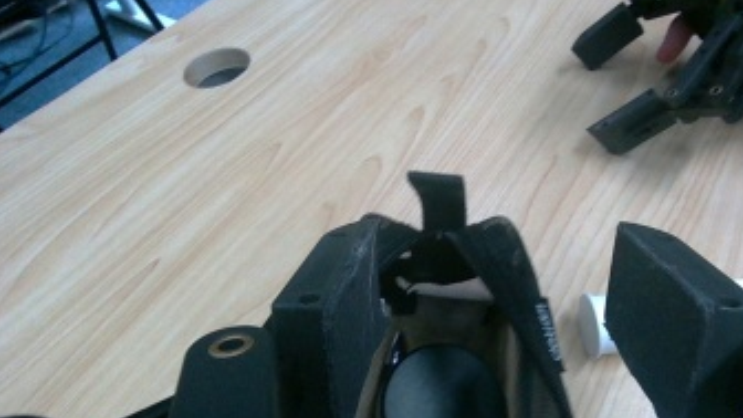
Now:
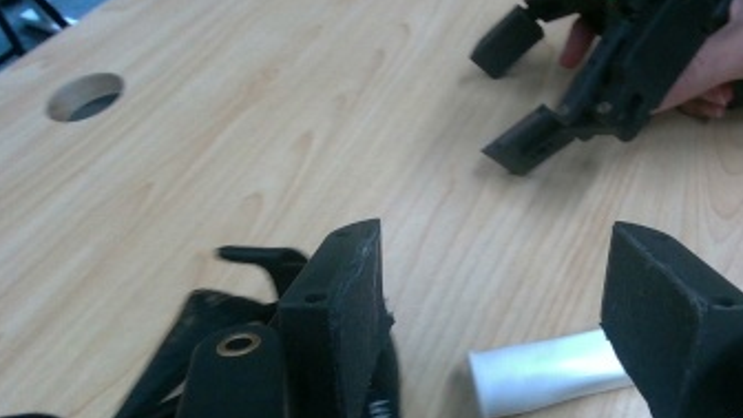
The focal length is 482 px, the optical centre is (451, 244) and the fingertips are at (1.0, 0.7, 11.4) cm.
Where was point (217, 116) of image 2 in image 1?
[336, 89]
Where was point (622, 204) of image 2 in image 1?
[715, 185]
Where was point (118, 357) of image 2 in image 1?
[260, 284]
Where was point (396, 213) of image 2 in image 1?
[506, 180]
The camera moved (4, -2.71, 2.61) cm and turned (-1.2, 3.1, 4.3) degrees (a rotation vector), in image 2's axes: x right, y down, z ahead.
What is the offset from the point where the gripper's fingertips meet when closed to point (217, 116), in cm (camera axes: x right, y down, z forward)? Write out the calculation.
Match in image 1: (336, 89)
Lens distortion: small
Corrected for the turn = (336, 89) rotated by (1.2, -3.1, -4.3) degrees = (295, 86)
Disparity in x = 295 − 217 = 78 px
Pixels from centre = 295 − 451 = -156 px
Depth = (focal length × move right − pixels from centre × move ahead) ÷ disparity = (482 × 4 − (-156) × 2.61) ÷ 78 = (1928 − (-407.16)) ÷ 78 = 2335.16 ÷ 78 = 29.9 cm
Right of the camera = (x − centre x) × depth ÷ focal length = (217 − 451) × 29.9 ÷ 482 = -14.5 cm
Down from the camera = (y − centre y) × depth ÷ focal length = (116 − 244) × 29.9 ÷ 482 = -7.9 cm
From the fingertips = (right, down, depth) − fingertips = (-14.5, -7.9, 29.9) − (1.0, 0.7, 11.4) = (-15.5, -8.6, 18.5) cm
Between the fingers? no
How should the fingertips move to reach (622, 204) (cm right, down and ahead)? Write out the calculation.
Match in image 1: (715, 185)
Lens distortion: small
Corrected for the turn = (715, 185) rotated by (1.2, -3.1, -4.3) degrees = (677, 158)
Disparity in x = 677 − 622 = 55 px
Pixels from centre = 677 − 451 = 226 px
Depth = (focal length × move right − pixels from centre × move ahead) ÷ disparity = (482 × 4 − 226 × 2.61) ÷ 55 = (1928 − 589.86) ÷ 55 = 1338.14 ÷ 55 = 24.3 cm
Right of the camera = (x − centre x) × depth ÷ focal length = (622 − 451) × 24.3 ÷ 482 = 8.6 cm
Down from the camera = (y − centre y) × depth ÷ focal length = (204 − 244) × 24.3 ÷ 482 = -2.0 cm
From the fingertips = (right, down, depth) − fingertips = (8.6, -2.0, 24.3) − (1.0, 0.7, 11.4) = (7.6, -2.7, 12.9) cm
Between the fingers? no
